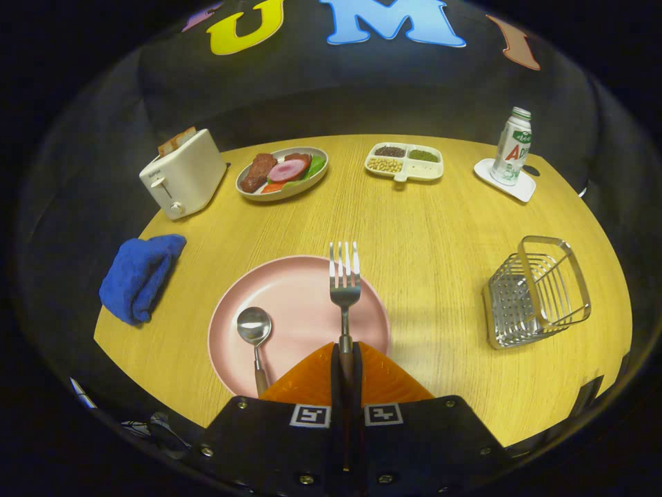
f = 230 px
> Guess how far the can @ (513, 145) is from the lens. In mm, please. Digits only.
277
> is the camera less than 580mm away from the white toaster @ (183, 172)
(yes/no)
Yes.
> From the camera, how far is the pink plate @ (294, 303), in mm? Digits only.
251
